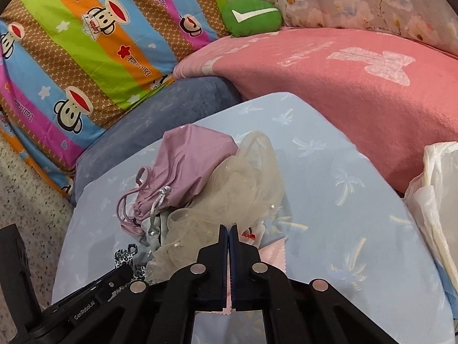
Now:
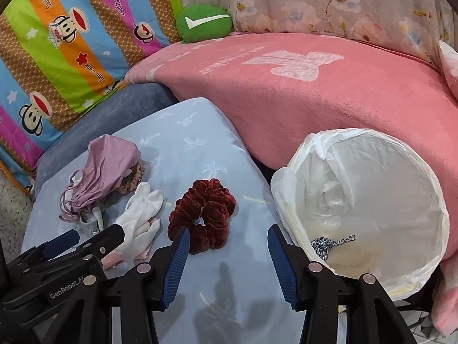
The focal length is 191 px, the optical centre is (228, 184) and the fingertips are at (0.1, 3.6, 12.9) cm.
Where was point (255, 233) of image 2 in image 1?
[412, 259]
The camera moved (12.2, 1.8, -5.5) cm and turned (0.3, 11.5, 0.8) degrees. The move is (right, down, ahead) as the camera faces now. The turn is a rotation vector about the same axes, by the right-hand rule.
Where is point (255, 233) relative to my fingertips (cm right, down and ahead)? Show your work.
Same point in image 1: (412, 259)
Lens distortion: too large to triangulate
Depth: about 19.7 cm
Right of the camera = (x - centre x) * depth / focal length = (255 - 228) * 19.7 / 191 = 2.8 cm
Down from the camera = (y - centre y) * depth / focal length = (233 - 184) * 19.7 / 191 = 5.1 cm
From the fingertips = (right, down, depth) - fingertips = (2.8, 5.1, 19.7) - (0.1, 3.6, 12.9) = (2.7, 1.5, 6.8) cm
Is that point where the fingertips would close? no
